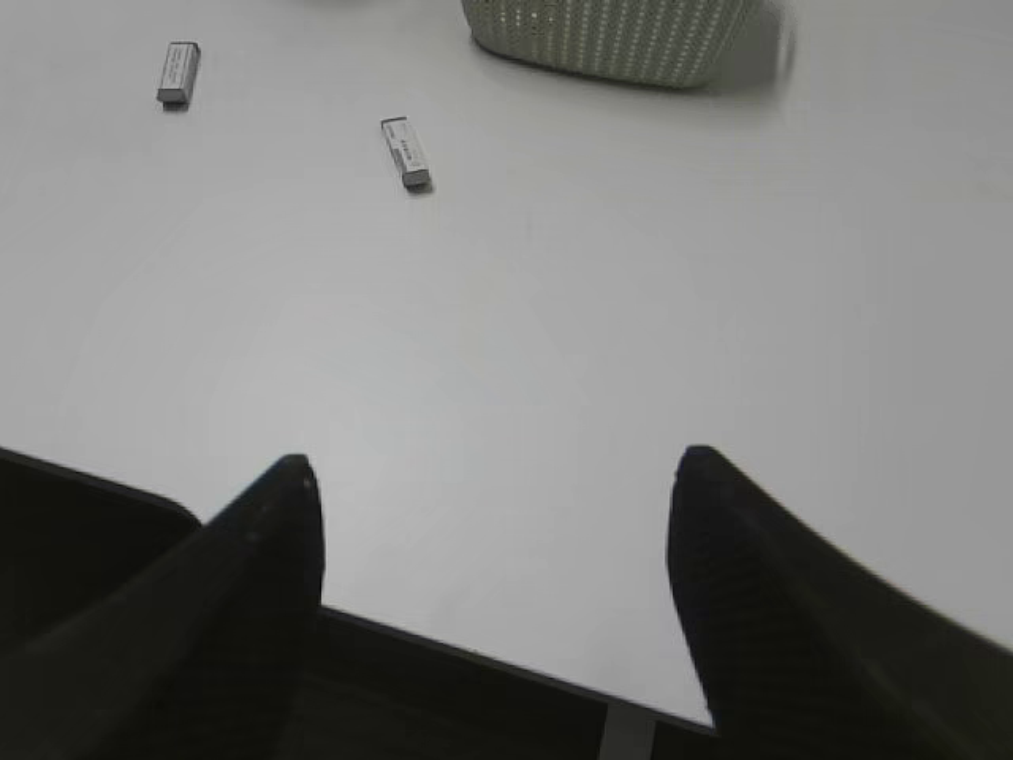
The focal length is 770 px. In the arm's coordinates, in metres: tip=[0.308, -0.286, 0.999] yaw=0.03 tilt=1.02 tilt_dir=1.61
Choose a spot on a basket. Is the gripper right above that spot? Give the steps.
Basket: pixel (670, 43)
Going straight down, the gripper lands at: (497, 741)
Gap right in the image ≈ 0.109 m
Gap up in the image ≈ 0.380 m
Image right, in the arm's axes = (cos(yaw), sin(yaw)) = (cos(0.03), sin(0.03)) = (1.000, 0.030)
Image up, in the arm's axes = (-sin(yaw), cos(yaw)) = (-0.030, 1.000)
Move = gap right × image right + gap up × image up = 0.109 × (1.000, 0.030) + 0.380 × (-0.030, 1.000) = (0.098, 0.383) m
New position = tip + move = (0.308, -0.286) + (0.098, 0.383) = (0.406, 0.097) m
Length of the move = √(0.098² + 0.383²) = 0.395 m
Lined up (within 0.02 m)? 0.395 ≥ 0.02, so no
